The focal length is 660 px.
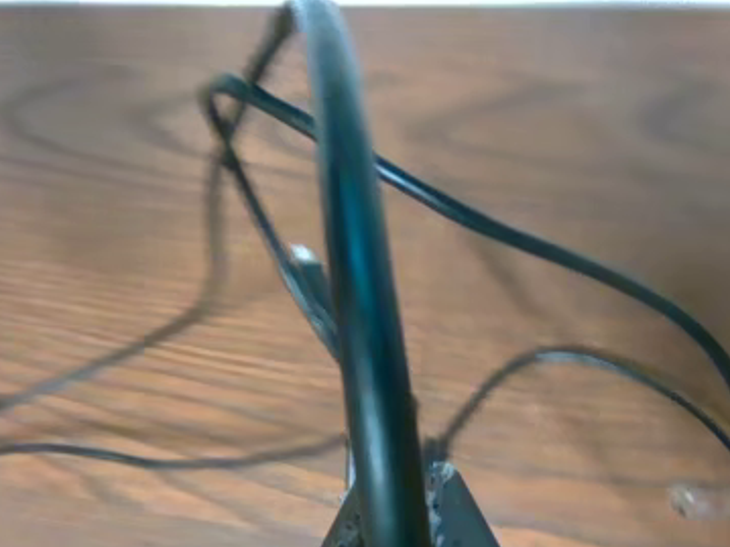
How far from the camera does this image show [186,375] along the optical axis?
1.258 feet

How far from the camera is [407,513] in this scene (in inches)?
2.45

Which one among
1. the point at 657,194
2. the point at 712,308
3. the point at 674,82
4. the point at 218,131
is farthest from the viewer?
the point at 218,131

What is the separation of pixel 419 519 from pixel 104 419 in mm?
360

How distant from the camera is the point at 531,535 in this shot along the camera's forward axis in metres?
0.31

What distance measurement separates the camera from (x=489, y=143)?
0.41 metres

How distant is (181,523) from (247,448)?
0.05 m

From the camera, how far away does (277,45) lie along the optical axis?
0.46m

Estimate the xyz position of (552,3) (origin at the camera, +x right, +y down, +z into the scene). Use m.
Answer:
(0.125, -0.180, 0.438)

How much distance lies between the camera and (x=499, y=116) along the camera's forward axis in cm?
41.1

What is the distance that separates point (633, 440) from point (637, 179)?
0.491ft

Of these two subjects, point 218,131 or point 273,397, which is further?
point 218,131

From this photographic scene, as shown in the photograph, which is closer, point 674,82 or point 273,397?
point 273,397

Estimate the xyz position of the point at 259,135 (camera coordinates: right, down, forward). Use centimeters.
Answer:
(-6.9, -9.1, 44.1)

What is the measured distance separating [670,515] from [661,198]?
0.17 metres

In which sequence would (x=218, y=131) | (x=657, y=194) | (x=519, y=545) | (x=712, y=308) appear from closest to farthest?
(x=519, y=545)
(x=712, y=308)
(x=657, y=194)
(x=218, y=131)

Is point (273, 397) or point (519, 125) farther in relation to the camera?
point (519, 125)

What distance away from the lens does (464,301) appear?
36.7 centimetres

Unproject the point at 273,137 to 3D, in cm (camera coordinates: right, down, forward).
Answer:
(-5.9, -8.9, 43.8)

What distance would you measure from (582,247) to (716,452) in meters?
0.13

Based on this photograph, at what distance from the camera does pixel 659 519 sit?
11.96 inches

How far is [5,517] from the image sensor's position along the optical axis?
1.217 ft

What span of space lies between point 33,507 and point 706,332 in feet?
1.24
